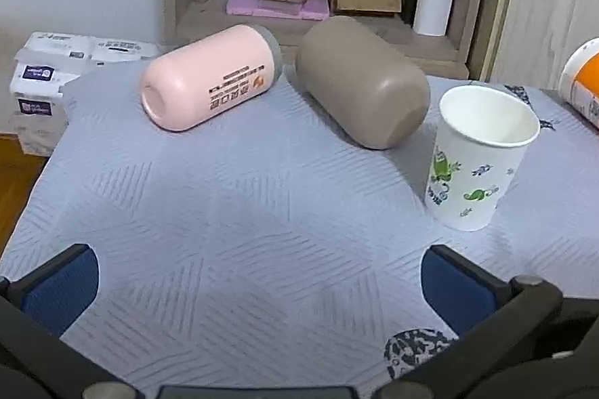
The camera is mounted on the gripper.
Would a gripper entering from the right border of the photo reach the pink tumbler sooner than one entering from the left border? -> No.
Does the left side of the frame lie nearer to the pink tumbler than the right side does? -> Yes.
